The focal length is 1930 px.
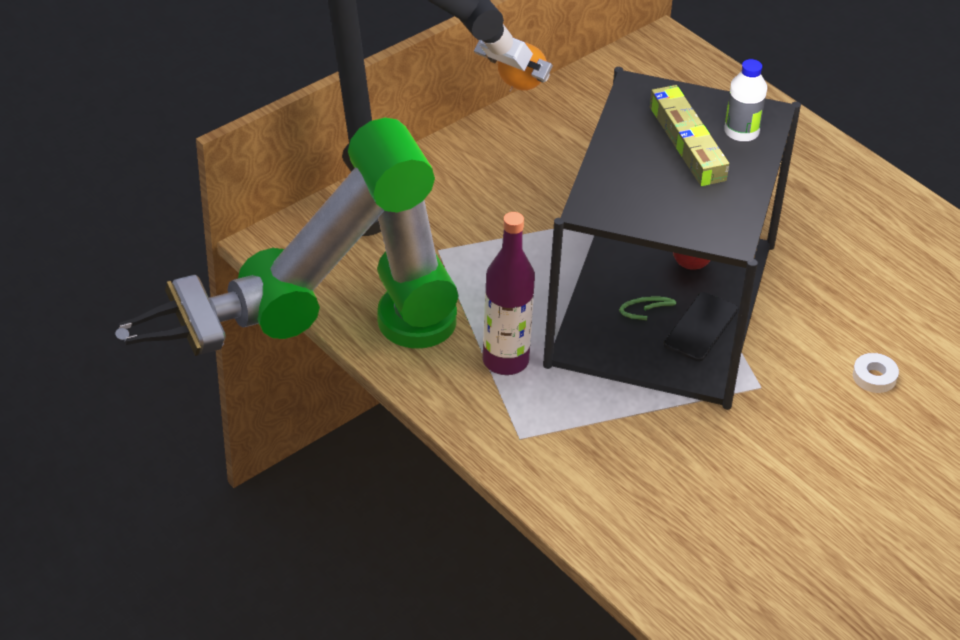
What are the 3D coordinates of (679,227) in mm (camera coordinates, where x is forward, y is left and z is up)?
(2886, -299, 138)

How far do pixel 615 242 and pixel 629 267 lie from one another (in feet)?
0.21

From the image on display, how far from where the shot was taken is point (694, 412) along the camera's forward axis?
3046mm

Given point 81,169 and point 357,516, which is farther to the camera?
point 81,169

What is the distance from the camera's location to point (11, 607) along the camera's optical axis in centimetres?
351.6

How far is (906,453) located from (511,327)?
644 mm

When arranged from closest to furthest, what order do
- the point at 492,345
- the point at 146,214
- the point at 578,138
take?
the point at 492,345, the point at 578,138, the point at 146,214

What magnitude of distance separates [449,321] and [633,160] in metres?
0.40

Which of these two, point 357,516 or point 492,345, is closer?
point 492,345

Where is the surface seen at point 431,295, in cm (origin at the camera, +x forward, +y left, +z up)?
(306.2, 7.7, 3.9)

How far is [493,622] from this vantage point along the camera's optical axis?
11.566ft

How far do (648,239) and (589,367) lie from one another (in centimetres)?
30.5

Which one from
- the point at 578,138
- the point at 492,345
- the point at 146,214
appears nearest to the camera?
the point at 492,345

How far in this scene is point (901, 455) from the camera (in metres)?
2.99

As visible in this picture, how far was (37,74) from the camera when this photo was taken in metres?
4.64

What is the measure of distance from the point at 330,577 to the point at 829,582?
43.67 inches

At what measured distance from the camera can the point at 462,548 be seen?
3646mm

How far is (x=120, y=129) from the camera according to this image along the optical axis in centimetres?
450.4

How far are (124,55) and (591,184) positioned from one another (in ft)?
6.85

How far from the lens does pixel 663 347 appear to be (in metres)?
3.12

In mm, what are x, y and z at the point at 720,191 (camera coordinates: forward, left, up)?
(2948, -368, 196)

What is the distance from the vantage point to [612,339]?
3.13m

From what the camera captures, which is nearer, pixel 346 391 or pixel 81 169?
pixel 346 391
